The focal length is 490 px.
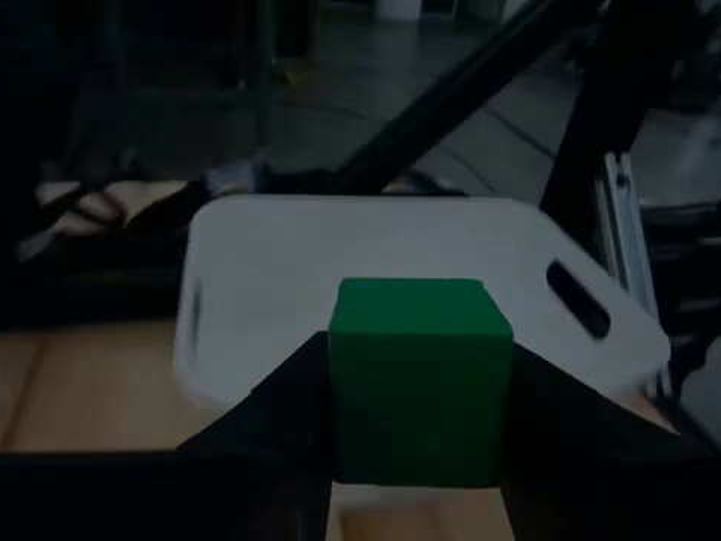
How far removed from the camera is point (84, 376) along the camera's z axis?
0.26 meters

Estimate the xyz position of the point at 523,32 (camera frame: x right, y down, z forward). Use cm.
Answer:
(8.3, -12.0, 24.3)

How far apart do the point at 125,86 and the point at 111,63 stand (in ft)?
0.36

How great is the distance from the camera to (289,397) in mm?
73

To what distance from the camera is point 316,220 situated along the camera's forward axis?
0.876 ft

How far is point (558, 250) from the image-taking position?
264mm

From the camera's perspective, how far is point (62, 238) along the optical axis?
0.31 meters

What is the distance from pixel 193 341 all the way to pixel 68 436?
0.09 m

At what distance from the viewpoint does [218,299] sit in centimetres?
22.1

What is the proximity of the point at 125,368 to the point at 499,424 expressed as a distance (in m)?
0.23

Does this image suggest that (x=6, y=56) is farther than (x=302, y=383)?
Yes

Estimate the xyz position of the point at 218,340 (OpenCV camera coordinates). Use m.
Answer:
(-0.059, 0.029, 0.203)

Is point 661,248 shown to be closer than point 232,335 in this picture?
No

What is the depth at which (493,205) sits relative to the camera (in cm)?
28.4

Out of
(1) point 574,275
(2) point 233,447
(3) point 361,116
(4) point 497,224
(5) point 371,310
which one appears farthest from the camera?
(3) point 361,116

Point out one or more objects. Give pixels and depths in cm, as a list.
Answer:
- green block (422, 376): 8.0 cm

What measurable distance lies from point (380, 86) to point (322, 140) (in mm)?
1054

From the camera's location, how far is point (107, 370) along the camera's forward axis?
0.853 ft
